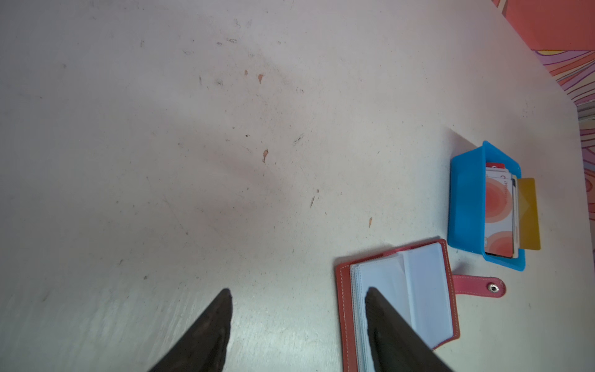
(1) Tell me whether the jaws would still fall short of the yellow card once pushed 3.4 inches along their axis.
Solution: Yes.
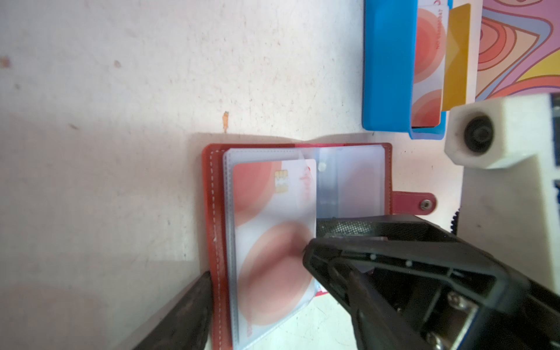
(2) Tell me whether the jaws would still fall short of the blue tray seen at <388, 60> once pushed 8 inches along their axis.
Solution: No.
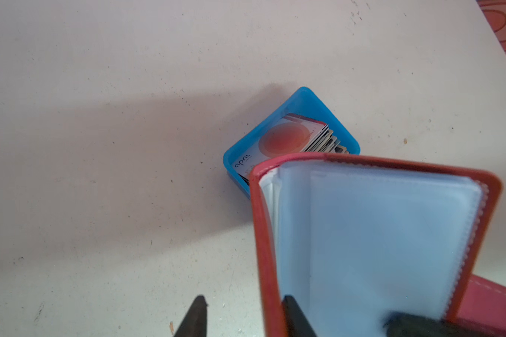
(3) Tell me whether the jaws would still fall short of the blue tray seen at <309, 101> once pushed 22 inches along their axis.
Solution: No.
